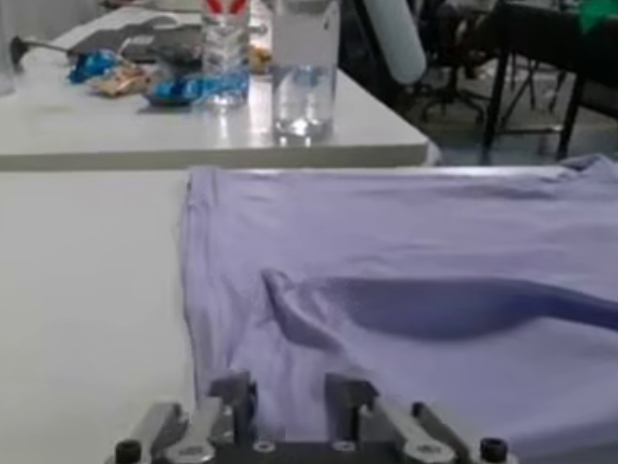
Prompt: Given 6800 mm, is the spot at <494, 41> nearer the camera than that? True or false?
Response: true

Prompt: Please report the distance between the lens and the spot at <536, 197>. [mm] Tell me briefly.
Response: The z-distance from the camera to the spot at <536, 197> is 459 mm.

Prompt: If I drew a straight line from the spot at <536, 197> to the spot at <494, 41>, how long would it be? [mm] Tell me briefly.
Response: The estimated distance from the spot at <494, 41> to the spot at <536, 197> is 2770 mm.

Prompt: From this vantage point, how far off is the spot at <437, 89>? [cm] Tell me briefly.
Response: From the lens, the spot at <437, 89> is about 390.2 cm away.

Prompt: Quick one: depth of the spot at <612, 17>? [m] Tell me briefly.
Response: The z-distance from the camera to the spot at <612, 17> is 2.233 m.

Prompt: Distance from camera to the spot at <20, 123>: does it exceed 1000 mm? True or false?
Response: false

